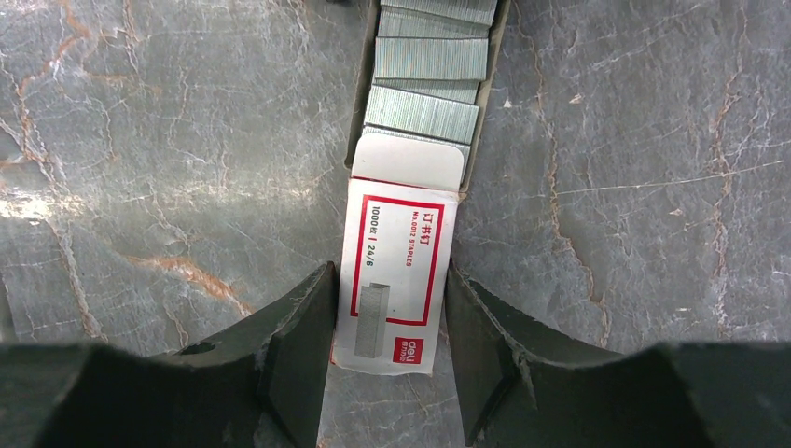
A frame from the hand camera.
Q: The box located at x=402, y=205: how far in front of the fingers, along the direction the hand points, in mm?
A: About 6 mm.
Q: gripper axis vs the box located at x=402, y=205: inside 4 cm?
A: Yes.
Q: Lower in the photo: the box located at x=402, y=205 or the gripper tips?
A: The gripper tips.
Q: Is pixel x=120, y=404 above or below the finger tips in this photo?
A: Below.
